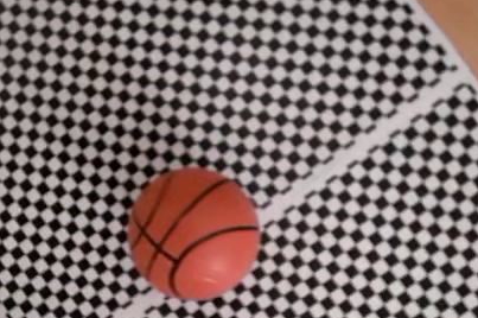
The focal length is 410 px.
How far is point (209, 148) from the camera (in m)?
0.220
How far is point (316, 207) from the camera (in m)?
0.220
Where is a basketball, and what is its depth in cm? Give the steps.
Position in the image: (195, 230)
Opposite edges: (178, 170), (209, 297)
Size in pixels = √((209 - 178)² + (297 - 170)²) = 131 px
Real size ≈ 5.8 cm
Distance from the camera = focal length · real size / size in pixels = 410 · 5.8 / 131 = 18.2 cm
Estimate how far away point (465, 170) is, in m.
0.215
